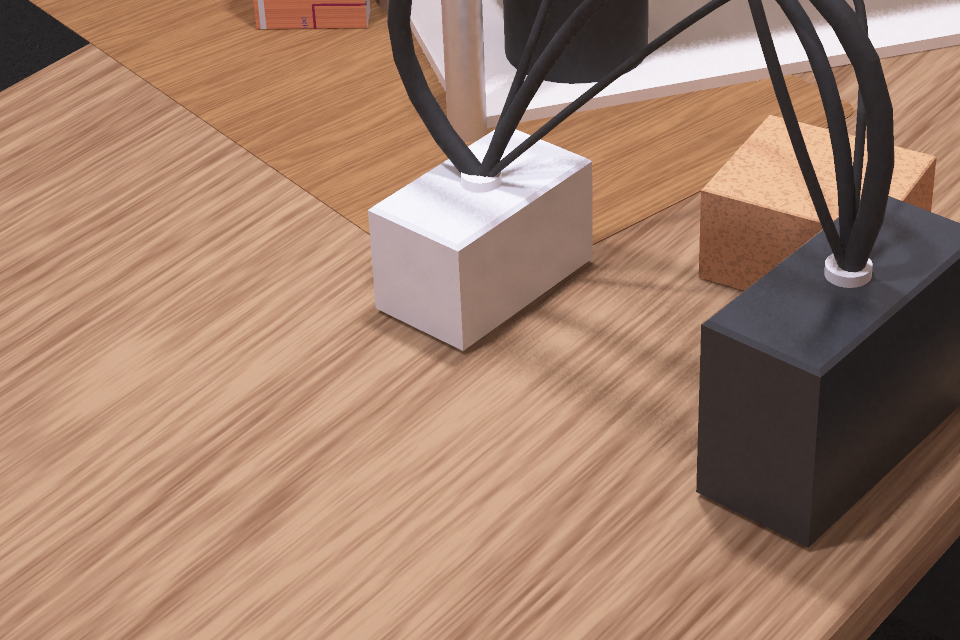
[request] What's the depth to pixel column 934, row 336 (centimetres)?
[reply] 88.1
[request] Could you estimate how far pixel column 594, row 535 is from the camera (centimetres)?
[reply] 87.5
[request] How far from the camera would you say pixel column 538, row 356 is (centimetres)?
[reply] 97.5
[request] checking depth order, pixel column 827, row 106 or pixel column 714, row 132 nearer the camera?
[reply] pixel column 827, row 106
